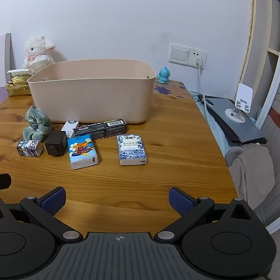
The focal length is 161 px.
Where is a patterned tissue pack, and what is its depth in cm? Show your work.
Position in the image: (131, 149)
Edges: (118, 151), (144, 148)
Span in pixels = sqrt((144 - 118)^2 + (151 - 148)^2) = 26 px
Actual span ≈ 4.8 cm
Depth = focal length * actual span / span in pixels = 161 * 4.8 / 26 = 29.7 cm
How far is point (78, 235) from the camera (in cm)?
5.7
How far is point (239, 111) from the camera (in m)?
0.54
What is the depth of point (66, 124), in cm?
35.5
